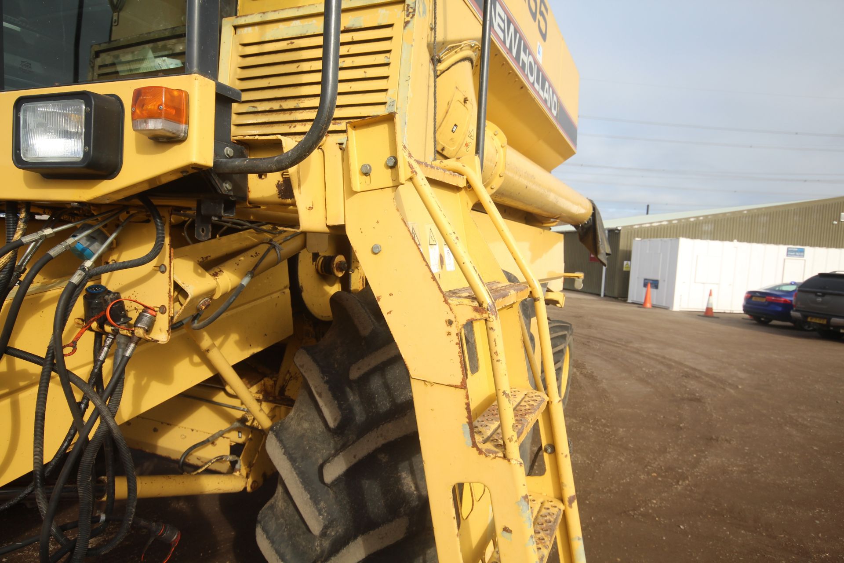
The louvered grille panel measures 0.5m across.
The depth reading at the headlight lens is 1.4m.
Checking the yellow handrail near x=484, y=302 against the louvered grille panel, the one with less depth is the yellow handrail.
